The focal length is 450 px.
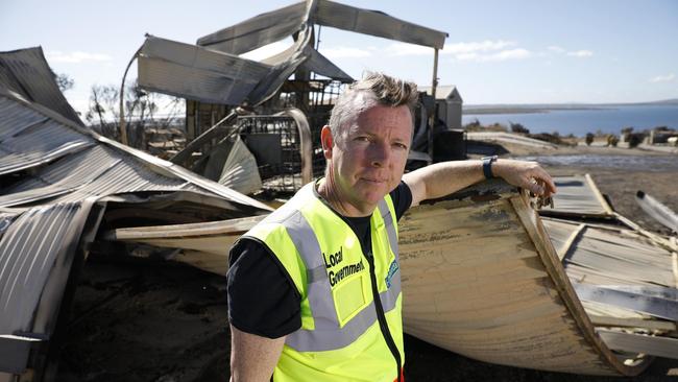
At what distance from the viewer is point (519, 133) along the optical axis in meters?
41.4

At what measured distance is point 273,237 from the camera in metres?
1.38

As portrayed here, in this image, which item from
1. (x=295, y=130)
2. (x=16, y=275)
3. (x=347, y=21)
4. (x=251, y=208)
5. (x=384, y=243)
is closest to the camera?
(x=384, y=243)

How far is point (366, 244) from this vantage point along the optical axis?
5.86ft

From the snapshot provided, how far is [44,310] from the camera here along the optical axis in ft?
10.3

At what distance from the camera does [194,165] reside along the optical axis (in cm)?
726

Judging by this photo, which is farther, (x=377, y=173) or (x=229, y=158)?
(x=229, y=158)

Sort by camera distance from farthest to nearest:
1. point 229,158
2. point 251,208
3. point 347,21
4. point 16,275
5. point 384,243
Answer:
1. point 347,21
2. point 229,158
3. point 251,208
4. point 16,275
5. point 384,243

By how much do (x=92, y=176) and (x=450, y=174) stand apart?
4025 mm

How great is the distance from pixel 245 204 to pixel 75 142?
315cm

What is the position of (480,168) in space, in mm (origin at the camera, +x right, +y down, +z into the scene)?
(840, -133, 2684)

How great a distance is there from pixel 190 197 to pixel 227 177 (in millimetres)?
1960

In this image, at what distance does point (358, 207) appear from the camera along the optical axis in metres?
1.70

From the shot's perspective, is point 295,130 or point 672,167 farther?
point 672,167

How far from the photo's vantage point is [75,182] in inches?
190

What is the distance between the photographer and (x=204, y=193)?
4.20 meters

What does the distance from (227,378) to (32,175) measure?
326 centimetres

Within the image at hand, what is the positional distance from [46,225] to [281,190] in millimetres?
3461

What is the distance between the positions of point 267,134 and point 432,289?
4.41 metres

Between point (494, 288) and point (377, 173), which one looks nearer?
point (377, 173)

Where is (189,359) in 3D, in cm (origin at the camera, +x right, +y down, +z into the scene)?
(-149, 168, 450)

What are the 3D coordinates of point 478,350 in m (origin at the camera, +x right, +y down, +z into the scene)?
(1.30, 1.48, 4.20)

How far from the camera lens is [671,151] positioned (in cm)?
2595
